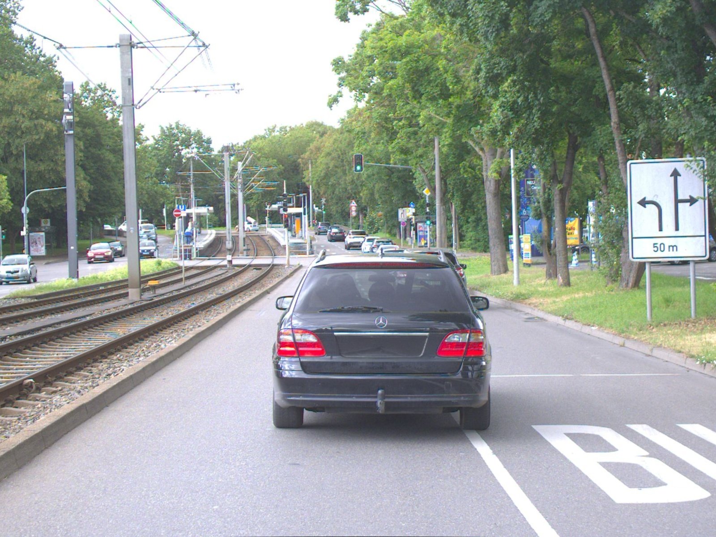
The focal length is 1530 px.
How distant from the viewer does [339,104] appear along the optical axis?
193 ft

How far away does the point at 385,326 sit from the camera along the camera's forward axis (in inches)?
456

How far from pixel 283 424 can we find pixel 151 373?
197 inches

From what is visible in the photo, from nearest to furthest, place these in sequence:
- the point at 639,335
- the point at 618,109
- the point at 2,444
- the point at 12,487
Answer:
the point at 12,487 < the point at 2,444 < the point at 639,335 < the point at 618,109

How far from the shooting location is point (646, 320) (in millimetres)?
25386

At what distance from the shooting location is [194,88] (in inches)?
1686

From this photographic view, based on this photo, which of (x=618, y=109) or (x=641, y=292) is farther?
(x=618, y=109)

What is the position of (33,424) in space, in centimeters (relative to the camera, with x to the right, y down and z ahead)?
(-266, 127, 1254)

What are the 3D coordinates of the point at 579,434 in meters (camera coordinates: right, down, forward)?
(1.84, 1.37, 12.76)

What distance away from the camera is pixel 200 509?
9.07 metres

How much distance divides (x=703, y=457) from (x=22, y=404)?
6.30 m

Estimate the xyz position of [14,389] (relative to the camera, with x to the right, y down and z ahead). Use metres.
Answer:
(-3.70, 1.30, 16.48)

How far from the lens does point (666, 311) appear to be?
26.6m

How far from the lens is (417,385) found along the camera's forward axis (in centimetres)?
1143

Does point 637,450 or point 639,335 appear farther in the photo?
point 639,335

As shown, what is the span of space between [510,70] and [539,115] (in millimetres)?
2967

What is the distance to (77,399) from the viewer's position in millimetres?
14738

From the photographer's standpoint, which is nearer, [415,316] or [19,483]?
[19,483]

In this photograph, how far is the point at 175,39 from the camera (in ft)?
140

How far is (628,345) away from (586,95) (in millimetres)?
15201

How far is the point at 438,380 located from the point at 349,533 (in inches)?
126

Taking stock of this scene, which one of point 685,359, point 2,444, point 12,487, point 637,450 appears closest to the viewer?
point 12,487

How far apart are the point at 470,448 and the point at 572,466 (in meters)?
1.16
